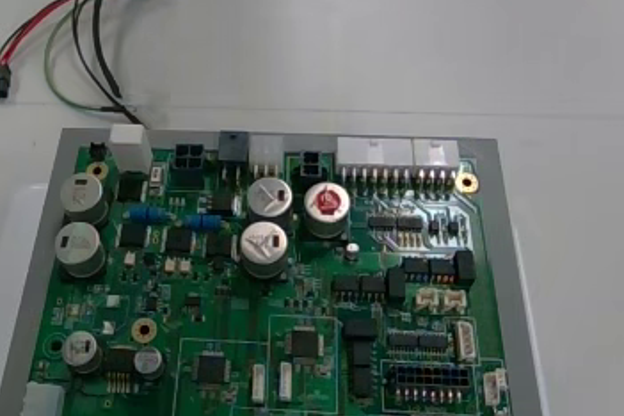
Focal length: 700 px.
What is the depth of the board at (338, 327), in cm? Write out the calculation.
Real size ≈ 17.2 cm
Endpoints: (45, 309), (501, 337)
Size in pixels = √((501 - 45)² + (337 - 309)²) = 457 px
Distance = focal length × real size / size in pixels = 700 × 17.2 / 457 = 26.3 cm
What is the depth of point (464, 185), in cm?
28.9
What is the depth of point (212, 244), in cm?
28.3
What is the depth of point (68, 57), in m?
0.54
